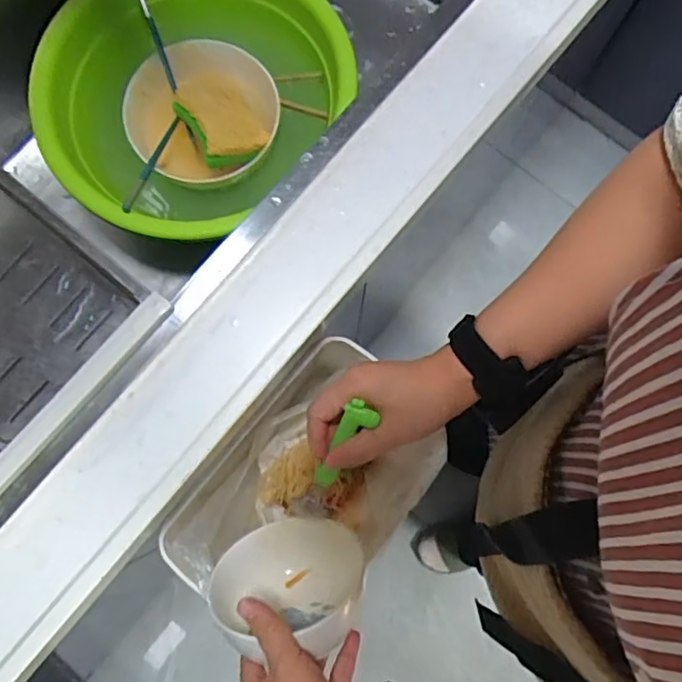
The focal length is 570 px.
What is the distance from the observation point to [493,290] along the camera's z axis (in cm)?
134.0

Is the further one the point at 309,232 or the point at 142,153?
the point at 142,153

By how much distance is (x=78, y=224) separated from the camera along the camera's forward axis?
0.655 meters

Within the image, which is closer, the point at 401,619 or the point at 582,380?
the point at 582,380

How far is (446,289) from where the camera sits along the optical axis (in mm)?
1299

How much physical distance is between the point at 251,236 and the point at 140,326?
0.111 m

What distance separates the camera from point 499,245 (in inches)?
52.29

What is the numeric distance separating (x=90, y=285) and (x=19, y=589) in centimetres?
24.8

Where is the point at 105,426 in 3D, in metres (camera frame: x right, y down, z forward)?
(-0.177, 0.064, 0.432)

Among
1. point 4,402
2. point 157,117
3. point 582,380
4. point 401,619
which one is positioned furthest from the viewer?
point 401,619

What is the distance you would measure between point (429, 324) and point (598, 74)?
2.114 ft

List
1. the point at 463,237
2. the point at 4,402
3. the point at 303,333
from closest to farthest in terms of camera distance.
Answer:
the point at 303,333
the point at 4,402
the point at 463,237

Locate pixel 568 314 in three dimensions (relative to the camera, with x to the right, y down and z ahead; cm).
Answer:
(14.4, -1.7, 36.3)

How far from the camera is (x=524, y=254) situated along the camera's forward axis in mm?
1357

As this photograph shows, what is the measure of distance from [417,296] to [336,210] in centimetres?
82.8

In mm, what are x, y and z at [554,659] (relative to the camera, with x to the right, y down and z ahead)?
(164, 245, 440)

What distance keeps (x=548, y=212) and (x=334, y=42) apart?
888 mm

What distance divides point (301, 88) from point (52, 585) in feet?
1.716

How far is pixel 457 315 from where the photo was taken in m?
1.311

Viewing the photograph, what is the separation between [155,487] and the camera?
42.2cm

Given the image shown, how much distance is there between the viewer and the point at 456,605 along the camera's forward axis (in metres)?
1.164

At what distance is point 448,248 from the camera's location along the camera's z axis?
1.277m

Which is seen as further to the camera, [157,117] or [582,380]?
[157,117]
